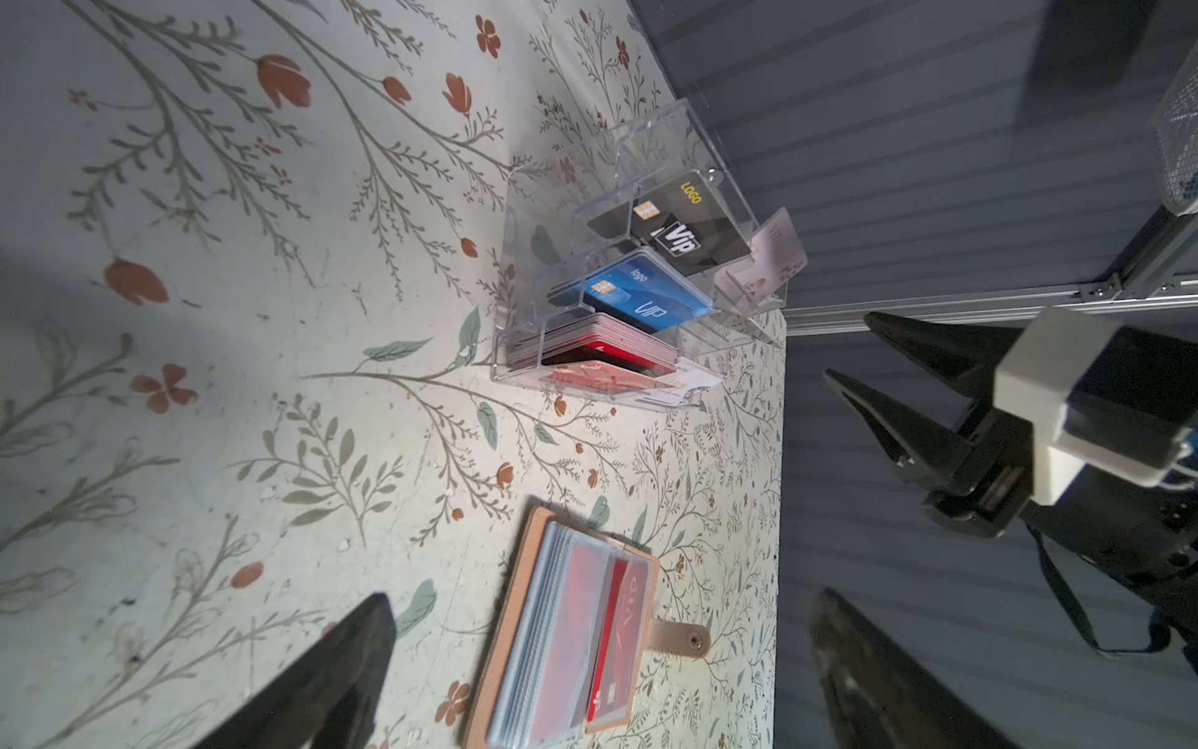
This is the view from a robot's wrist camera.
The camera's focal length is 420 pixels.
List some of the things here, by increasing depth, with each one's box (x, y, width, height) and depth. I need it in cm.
1. red card: [543, 339, 133, 38]; 19.7 cm
2. black card: [588, 170, 161, 106]; 19.8 cm
3. blue card: [550, 250, 163, 83]; 20.9 cm
4. red card: [587, 560, 63, 162]; 27.8 cm
5. pink card: [715, 207, 93, 103]; 28.4 cm

